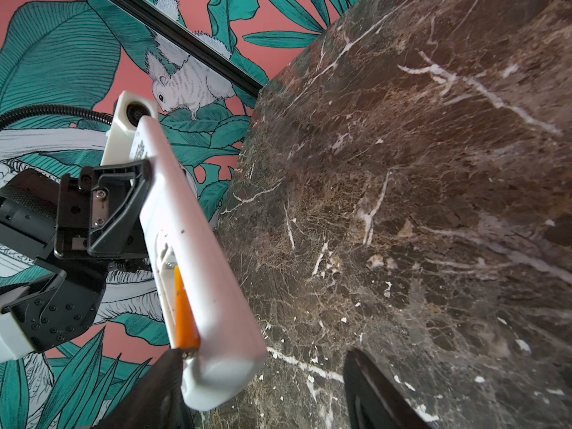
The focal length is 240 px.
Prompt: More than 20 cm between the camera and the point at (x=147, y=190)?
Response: No

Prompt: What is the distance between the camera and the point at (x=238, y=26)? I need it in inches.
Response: 22.2

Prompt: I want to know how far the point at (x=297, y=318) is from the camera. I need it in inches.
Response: 11.1

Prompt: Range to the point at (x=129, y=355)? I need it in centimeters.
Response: 58.0

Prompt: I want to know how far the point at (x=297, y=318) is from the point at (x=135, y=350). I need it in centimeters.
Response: 55.7

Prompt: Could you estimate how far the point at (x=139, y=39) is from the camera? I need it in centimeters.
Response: 58.0

